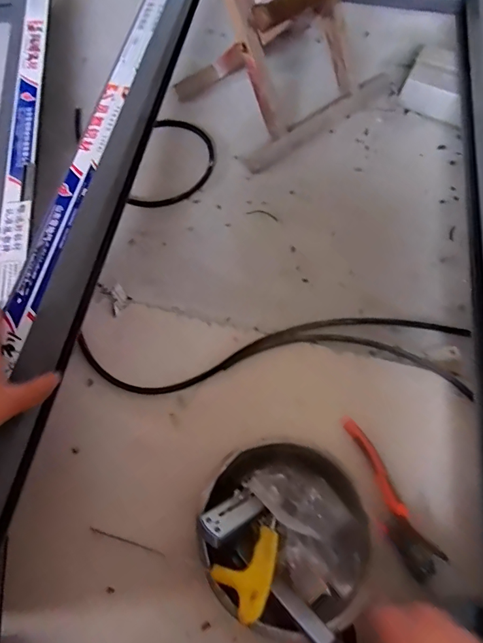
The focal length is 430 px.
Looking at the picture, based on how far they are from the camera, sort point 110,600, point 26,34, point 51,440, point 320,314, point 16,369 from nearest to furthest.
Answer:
point 16,369, point 110,600, point 51,440, point 320,314, point 26,34

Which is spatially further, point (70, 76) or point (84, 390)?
point (70, 76)

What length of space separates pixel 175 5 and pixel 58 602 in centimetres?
84.8

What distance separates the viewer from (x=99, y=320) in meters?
0.581

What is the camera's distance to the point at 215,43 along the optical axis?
0.876 meters

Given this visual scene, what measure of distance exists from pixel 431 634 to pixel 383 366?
34.4 cm

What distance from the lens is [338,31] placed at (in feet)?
2.294

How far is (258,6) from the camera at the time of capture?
481mm

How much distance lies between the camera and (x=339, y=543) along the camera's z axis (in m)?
0.467

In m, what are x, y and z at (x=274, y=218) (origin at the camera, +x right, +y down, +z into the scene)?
(0.049, -0.162, 0.682)

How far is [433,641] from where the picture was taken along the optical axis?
0.285 meters

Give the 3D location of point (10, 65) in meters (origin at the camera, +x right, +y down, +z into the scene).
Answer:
(-0.381, -0.423, 0.661)

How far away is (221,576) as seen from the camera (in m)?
0.429

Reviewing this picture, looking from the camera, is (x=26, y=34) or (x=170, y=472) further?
(x=26, y=34)

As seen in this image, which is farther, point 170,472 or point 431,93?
point 431,93

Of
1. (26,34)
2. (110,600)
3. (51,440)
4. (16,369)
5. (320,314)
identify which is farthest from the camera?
(26,34)

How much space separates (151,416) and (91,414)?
0.256ft

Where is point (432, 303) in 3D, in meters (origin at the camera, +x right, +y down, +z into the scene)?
(0.267, -0.027, 0.648)

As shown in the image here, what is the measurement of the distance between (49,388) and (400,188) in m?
0.612

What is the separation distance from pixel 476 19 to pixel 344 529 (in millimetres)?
780

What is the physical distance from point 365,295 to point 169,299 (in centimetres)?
28.3

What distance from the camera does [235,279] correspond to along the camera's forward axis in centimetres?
63.5

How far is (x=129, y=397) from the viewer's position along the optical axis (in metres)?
0.556
